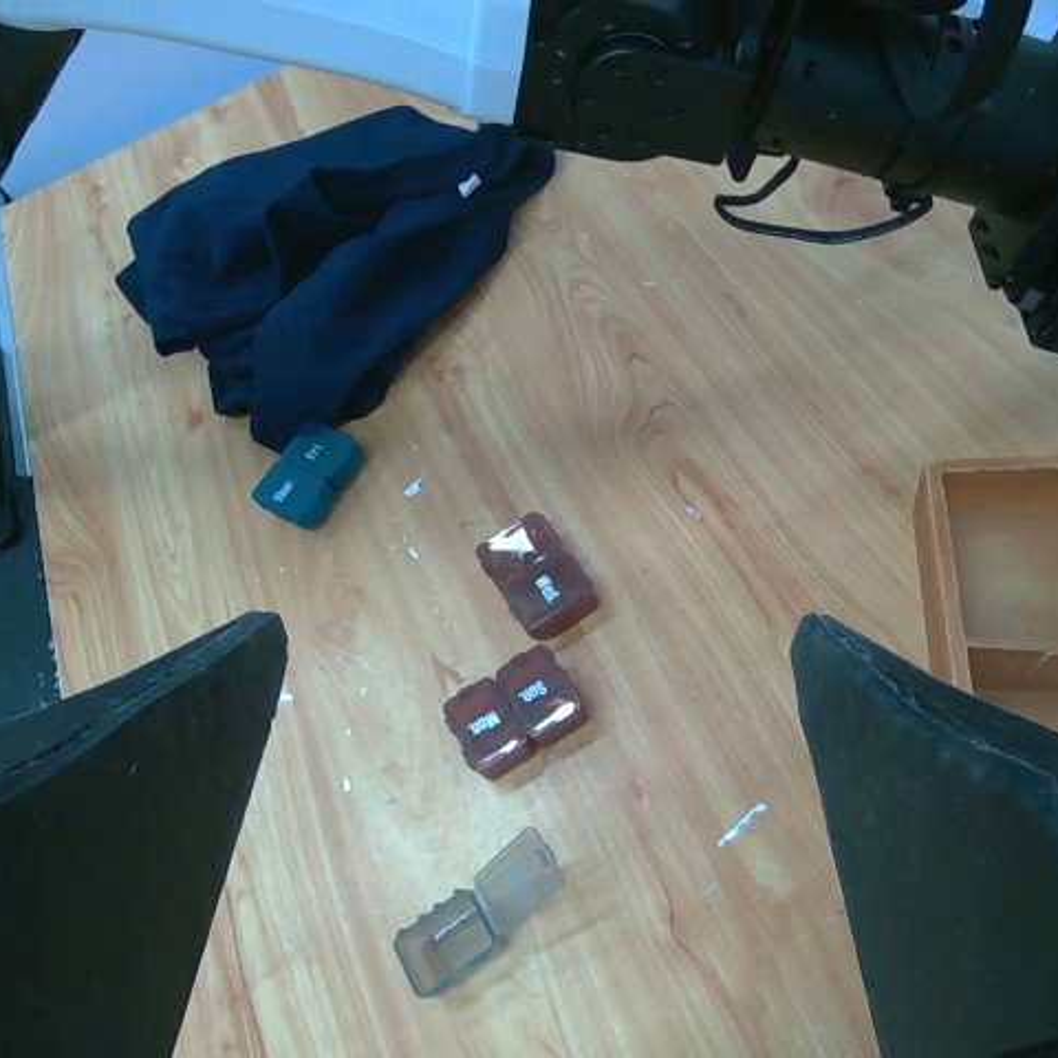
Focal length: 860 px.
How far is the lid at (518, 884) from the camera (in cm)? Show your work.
Real span ≈ 3.0 cm
Edge pixels: (494, 857), (540, 908)
Apparent span = √((540 − 494)² + (908 − 857)²) = 69 px
Distance = focal length × real span ÷ apparent span = 860 × 3.0 ÷ 69 = 37.4 cm
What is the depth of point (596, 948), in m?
0.36
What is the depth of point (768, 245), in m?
0.53
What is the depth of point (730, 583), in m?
0.42
